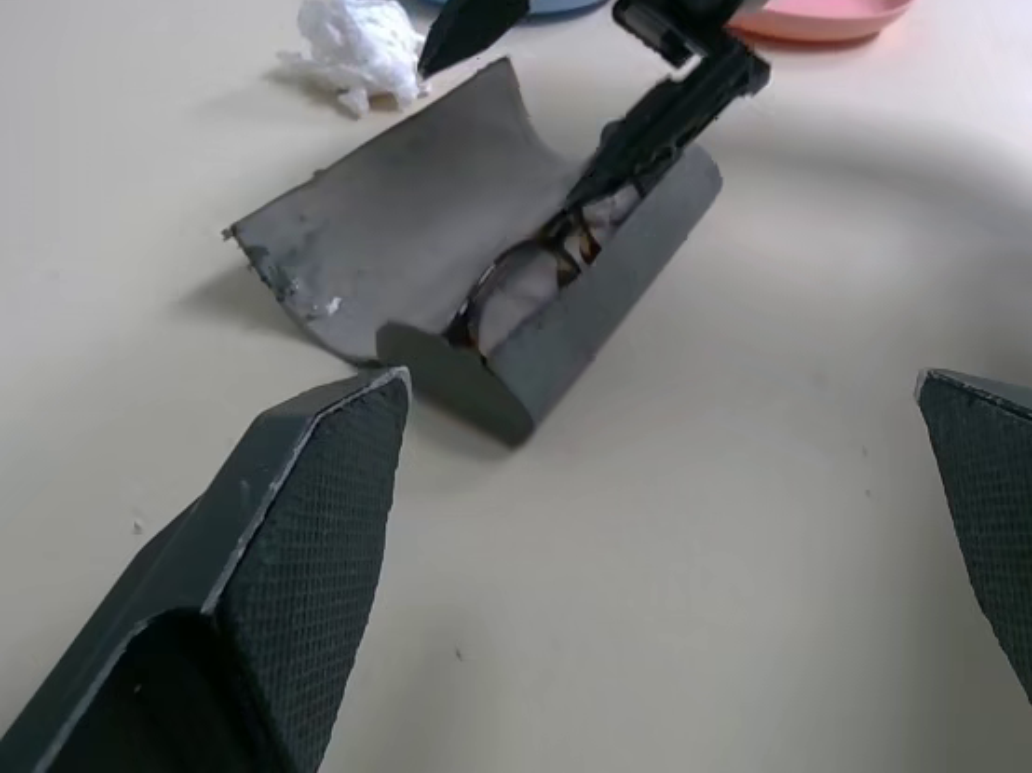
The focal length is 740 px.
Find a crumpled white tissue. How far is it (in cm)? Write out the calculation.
Location: (356, 41)
Opposite edges: (336, 89), (397, 2)
Size in pixels = √((397 - 336)² + (89 - 2)²) = 106 px
Actual size ≈ 5.4 cm
Distance from the camera = focal length × actual size / size in pixels = 740 × 5.4 / 106 = 37.7 cm
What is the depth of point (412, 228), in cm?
28.9
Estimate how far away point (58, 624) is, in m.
0.17
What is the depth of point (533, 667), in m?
0.18
